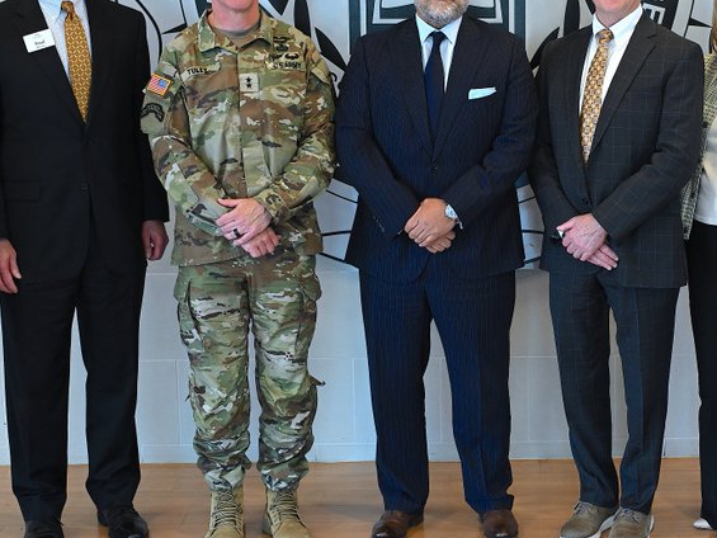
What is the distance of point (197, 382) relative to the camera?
3.73m

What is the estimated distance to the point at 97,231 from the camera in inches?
146

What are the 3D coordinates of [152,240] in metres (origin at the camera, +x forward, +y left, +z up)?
(3.91, 0.65, 0.09)

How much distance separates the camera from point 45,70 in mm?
3622

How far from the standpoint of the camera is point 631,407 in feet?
11.9

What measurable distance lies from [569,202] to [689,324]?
3.85ft

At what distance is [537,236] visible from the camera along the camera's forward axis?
435cm

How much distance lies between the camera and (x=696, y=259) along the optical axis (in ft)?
11.9

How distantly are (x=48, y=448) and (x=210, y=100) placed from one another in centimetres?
120

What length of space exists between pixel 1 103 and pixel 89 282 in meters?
0.59

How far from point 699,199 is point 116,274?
5.85 feet

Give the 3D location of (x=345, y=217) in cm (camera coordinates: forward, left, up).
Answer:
(438, 4, 19)

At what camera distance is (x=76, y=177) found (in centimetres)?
366

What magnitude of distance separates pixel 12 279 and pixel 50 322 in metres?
0.17

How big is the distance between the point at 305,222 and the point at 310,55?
1.66 feet

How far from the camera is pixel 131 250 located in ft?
12.4

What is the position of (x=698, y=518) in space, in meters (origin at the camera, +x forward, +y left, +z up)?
(3.84, -1.09, -0.80)

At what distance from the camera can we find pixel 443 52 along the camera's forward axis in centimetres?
364
